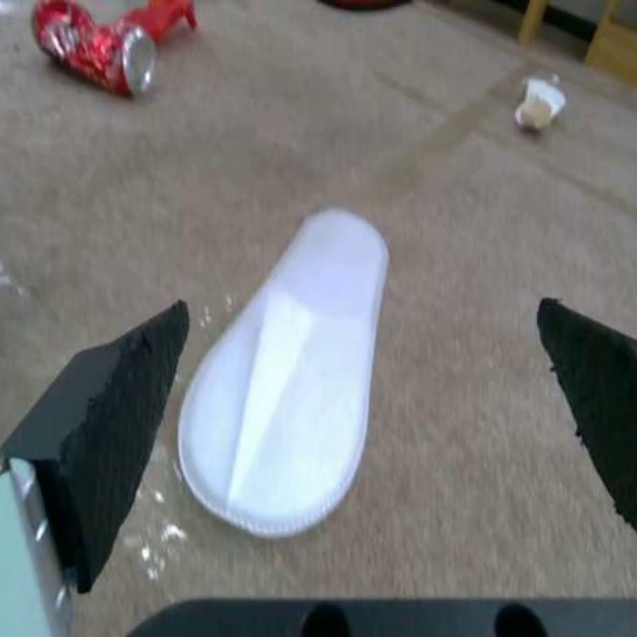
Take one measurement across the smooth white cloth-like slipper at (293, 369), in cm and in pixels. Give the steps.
Physical span ≈ 11.1 cm
Endpoints: (215, 343), (369, 396)
Span in pixels = √((369 − 215)² + (396 − 343)²) = 163 px
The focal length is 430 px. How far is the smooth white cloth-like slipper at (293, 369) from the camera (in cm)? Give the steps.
Distance = focal length × physical span ÷ span in pixels = 430 × 11.1 ÷ 163 = 29.3 cm
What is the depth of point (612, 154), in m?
0.821
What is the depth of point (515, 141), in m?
0.734
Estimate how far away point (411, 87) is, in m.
0.795
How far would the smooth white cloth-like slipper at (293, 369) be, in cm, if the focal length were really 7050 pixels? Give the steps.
Distance = focal length × physical span ÷ span in pixels = 7050 × 11.1 ÷ 163 = 480.1 cm
